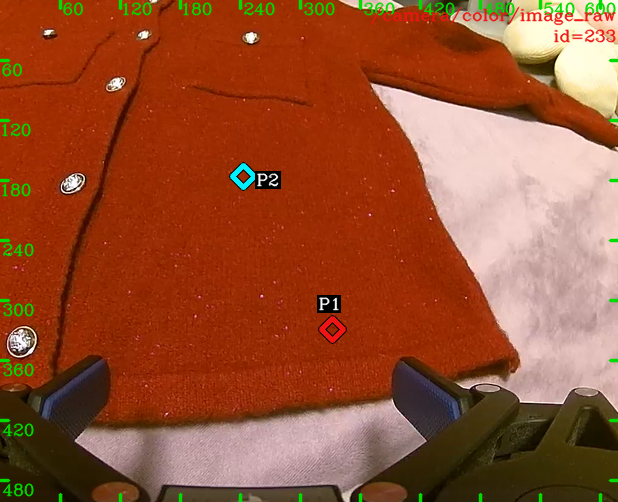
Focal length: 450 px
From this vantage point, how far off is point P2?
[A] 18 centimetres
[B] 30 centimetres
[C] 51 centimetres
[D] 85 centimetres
[B] 30 centimetres
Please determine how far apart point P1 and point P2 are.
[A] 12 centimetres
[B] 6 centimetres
[A] 12 centimetres
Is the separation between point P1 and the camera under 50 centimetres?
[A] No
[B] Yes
[B] Yes
